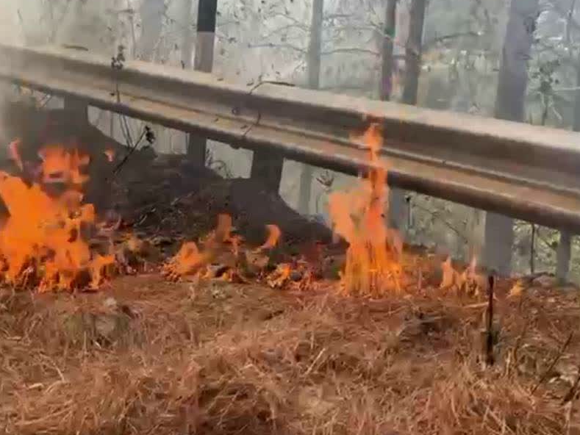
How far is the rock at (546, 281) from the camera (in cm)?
411.3
